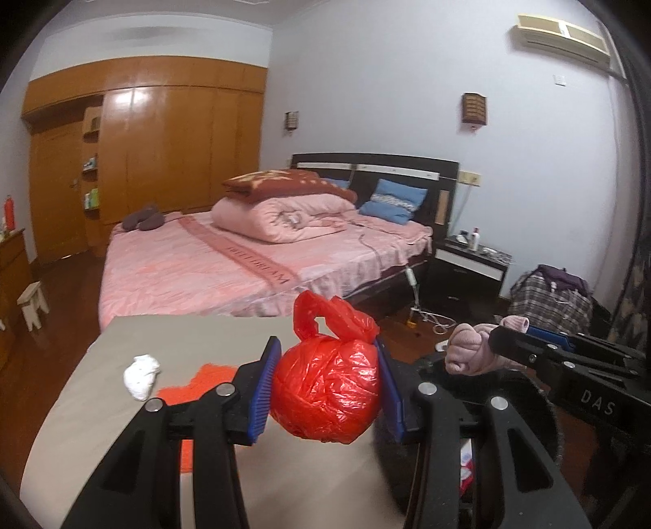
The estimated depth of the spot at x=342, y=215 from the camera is 1.6 m.
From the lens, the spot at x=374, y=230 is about 1.6 m away.
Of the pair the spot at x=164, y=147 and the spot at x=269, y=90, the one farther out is the spot at x=269, y=90.
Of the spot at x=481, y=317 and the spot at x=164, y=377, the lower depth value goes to the spot at x=164, y=377.
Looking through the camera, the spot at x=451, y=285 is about 1.4 m away.
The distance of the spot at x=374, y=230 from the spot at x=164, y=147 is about 2.7 m.
